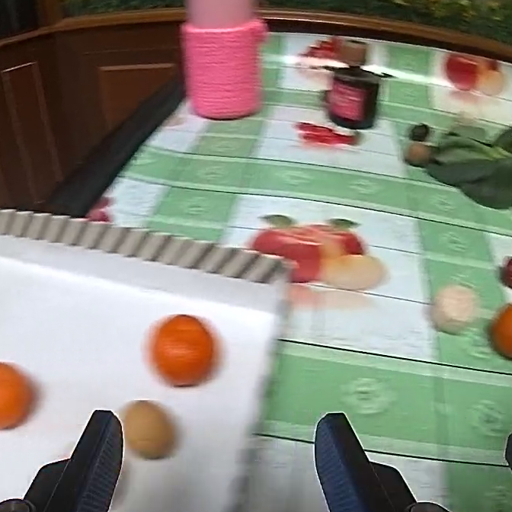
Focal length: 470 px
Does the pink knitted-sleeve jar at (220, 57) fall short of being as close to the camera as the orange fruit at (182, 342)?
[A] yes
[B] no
A
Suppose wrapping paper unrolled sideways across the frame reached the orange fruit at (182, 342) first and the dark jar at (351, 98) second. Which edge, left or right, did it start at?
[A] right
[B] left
B
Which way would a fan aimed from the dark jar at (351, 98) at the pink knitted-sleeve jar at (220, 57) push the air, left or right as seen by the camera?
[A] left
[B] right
A
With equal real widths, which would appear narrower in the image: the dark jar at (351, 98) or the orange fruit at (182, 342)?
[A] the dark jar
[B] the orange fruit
A
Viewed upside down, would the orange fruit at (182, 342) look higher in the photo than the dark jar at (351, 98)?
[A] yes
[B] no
A
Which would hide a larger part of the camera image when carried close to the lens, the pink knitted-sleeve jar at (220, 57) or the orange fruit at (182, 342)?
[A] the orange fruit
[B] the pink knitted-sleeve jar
B
